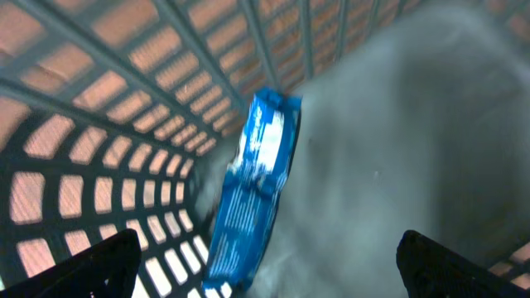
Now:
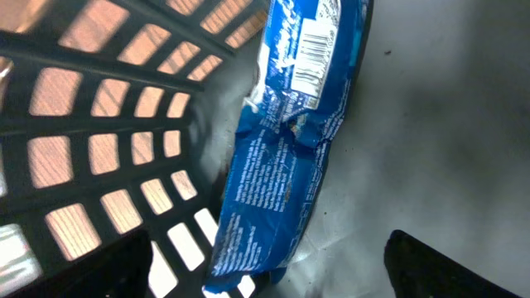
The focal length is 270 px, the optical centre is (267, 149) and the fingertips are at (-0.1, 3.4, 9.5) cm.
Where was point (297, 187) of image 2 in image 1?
[261, 217]
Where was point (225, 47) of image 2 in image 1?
[219, 135]
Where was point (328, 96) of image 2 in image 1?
[278, 164]
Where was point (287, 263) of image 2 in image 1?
[254, 274]
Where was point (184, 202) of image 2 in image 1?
[186, 230]
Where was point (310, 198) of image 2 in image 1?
[268, 225]
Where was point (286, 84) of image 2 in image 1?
[255, 157]
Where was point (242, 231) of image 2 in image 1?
[228, 243]
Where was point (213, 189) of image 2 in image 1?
[203, 224]
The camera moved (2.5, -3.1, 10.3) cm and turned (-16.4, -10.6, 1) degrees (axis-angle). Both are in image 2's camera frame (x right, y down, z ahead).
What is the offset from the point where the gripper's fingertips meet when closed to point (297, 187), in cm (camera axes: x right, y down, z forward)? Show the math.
Same point in image 1: (261, 217)
Lens distortion: small
With the camera's turn undone = (261, 217) rotated by (16.4, 10.6, -1) degrees = (312, 138)
Parallax in y = 138 − 187 = -49 px
Pixels from centre = 138 − 149 = -11 px
Depth = (focal length × move down − pixels from centre × move ahead) ÷ parallax = (270 × (-3.1) − (-11) × 10.3) ÷ (-49) = (-837 − (-113.3)) ÷ (-49) = -723.7 ÷ (-49) = 14.8 cm
Right of the camera = (x − centre x) × depth ÷ focal length = (297 − 267) × 14.8 ÷ 270 = 1.6 cm
Down from the camera = (y − centre y) × depth ÷ focal length = (187 − 149) × 14.8 ÷ 270 = 2.1 cm
From the fingertips = (right, down, depth) − fingertips = (1.6, 2.1, 14.8) − (-0.1, 3.4, 9.5) = (1.7, -1.3, 5.3) cm
Between the fingers? no
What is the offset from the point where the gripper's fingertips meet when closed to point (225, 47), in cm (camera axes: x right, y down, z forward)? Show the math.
Same point in image 1: (219, 135)
Lens distortion: small
With the camera's turn undone = (219, 135) rotated by (16.4, 10.6, -1) degrees = (268, 55)
Parallax in x = 268 − 225 = 43 px
Pixels from centre = 268 − 267 = 1 px
Depth = (focal length × move right − pixels from centre × move ahead) ÷ parallax = (270 × 2.5 − 1 × 10.3) ÷ 43 = (675 − 10.3) ÷ 43 = 664.7 ÷ 43 = 15.5 cm
Right of the camera = (x − centre x) × depth ÷ focal length = (225 − 267) × 15.5 ÷ 270 = -2.4 cm
Down from the camera = (y − centre y) × depth ÷ focal length = (47 − 149) × 15.5 ÷ 270 = -5.9 cm
From the fingertips = (right, down, depth) − fingertips = (-2.4, -5.9, 15.5) − (-0.1, 3.4, 9.5) = (-2.3, -9.3, 6.0) cm
Between the fingers? no
